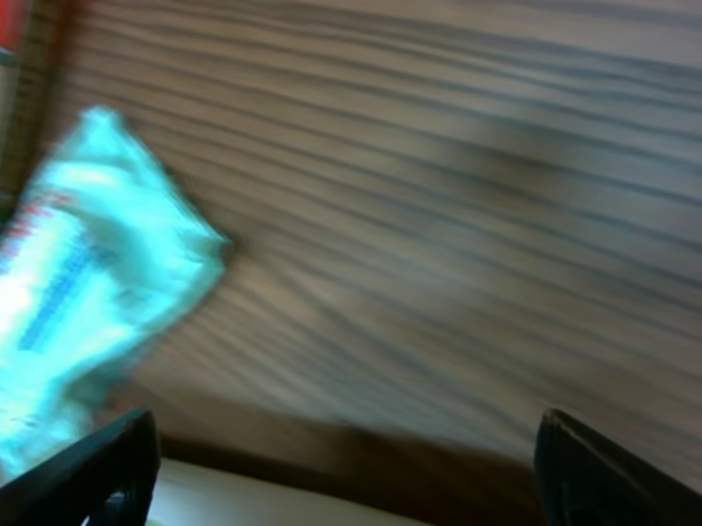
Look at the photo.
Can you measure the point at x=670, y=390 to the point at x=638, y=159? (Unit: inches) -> It's about 2.5 inches.
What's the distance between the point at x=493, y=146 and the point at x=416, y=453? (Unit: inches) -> The distance is about 3.9 inches.
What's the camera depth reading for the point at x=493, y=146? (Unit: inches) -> Looks like 5.4 inches.
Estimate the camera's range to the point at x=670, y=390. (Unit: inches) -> I'd say 5.1 inches.
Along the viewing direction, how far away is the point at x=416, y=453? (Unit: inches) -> Approximately 6.1 inches.
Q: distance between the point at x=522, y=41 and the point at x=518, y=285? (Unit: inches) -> It's about 2.7 inches.
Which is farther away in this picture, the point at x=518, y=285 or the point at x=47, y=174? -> It's the point at x=47, y=174.
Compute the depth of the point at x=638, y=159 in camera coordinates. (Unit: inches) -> It's roughly 5.0 inches from the lens.
